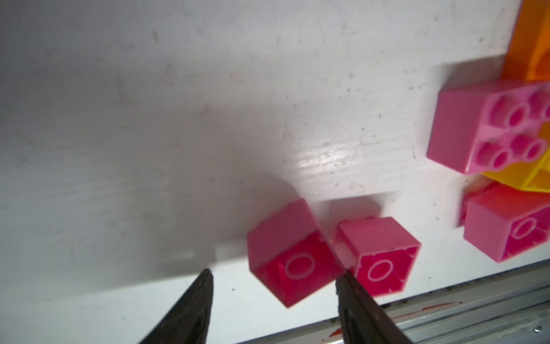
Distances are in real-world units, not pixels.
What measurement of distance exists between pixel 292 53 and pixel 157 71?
4.6cm

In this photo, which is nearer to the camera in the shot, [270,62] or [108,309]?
[270,62]

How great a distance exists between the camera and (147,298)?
0.102 meters

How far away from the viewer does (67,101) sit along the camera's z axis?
0.206 ft

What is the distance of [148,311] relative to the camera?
4.16 inches

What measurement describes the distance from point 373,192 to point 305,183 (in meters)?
0.040

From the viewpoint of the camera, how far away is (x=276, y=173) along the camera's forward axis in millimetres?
87

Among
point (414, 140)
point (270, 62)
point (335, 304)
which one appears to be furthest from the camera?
point (335, 304)

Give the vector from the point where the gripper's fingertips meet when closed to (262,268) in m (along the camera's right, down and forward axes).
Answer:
(-0.004, -0.013, -0.016)

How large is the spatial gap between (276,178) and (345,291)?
0.054 metres

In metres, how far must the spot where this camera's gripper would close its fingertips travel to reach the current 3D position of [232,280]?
0.027

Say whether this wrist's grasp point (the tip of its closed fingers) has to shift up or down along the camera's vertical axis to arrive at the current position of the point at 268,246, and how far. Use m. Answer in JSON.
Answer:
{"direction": "up", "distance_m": 0.020}

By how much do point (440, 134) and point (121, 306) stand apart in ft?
0.583

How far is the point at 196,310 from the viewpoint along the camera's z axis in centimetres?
7.5

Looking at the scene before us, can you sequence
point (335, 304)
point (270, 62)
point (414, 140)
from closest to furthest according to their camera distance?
point (270, 62)
point (414, 140)
point (335, 304)

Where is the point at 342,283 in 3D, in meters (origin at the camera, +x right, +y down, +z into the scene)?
(0.031, 0.048, 0.086)

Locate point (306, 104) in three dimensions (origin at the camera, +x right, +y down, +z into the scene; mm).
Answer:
(13, -24, 77)

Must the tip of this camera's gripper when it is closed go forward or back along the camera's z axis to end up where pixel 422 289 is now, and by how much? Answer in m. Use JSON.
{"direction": "forward", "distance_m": 0.058}

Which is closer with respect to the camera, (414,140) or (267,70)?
(267,70)

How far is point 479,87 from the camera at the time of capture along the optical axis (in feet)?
0.265

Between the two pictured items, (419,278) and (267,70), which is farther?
(419,278)

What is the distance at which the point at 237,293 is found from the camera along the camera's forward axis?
113 millimetres

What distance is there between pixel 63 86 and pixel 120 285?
86 millimetres

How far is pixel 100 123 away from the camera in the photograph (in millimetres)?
67

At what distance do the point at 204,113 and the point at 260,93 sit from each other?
0.022m

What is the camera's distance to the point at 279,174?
8.8 centimetres

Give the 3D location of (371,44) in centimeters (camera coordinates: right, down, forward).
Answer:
(3.7, -4.4, 7.3)
